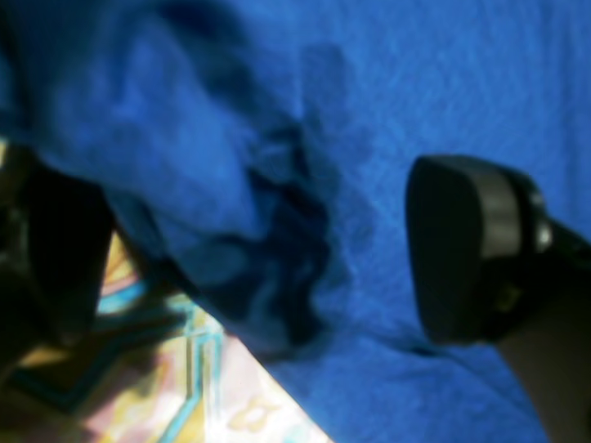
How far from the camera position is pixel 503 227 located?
0.07 meters

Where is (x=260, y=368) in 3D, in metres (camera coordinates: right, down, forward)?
(-0.011, 0.047, 0.142)

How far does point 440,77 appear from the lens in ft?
0.56

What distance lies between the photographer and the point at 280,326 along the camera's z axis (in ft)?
0.43

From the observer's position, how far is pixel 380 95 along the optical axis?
15.2 centimetres

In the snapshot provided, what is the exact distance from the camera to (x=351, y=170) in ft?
0.47

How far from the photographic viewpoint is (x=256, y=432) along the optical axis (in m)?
0.15

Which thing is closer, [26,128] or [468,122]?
[26,128]

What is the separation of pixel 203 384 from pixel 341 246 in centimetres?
6.2

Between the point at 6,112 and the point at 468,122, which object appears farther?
the point at 468,122

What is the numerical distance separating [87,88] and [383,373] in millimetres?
127

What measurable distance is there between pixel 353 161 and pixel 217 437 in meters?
0.10

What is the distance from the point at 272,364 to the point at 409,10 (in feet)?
0.43

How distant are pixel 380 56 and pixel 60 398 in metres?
0.14

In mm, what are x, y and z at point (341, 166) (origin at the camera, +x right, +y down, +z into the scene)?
(14, -18, 142)

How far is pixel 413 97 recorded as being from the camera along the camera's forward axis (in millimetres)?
161

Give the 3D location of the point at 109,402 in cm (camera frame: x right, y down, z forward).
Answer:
(-5.2, 5.0, 12.3)

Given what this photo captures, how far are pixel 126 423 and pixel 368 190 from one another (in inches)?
3.99

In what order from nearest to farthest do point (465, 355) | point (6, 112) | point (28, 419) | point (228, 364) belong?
point (6, 112) < point (28, 419) < point (228, 364) < point (465, 355)

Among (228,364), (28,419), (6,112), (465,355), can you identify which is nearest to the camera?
(6,112)

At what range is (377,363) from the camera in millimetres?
153

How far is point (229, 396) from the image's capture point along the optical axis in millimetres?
146

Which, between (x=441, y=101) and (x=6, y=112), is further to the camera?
(x=441, y=101)
